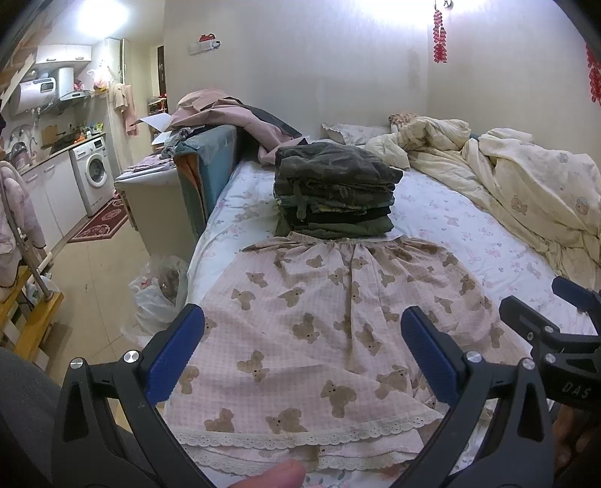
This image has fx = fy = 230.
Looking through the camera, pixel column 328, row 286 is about 36.6 centimetres away.
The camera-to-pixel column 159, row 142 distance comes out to 86.9 centimetres.
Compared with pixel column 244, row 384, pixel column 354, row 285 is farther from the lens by 14.8 centimetres.
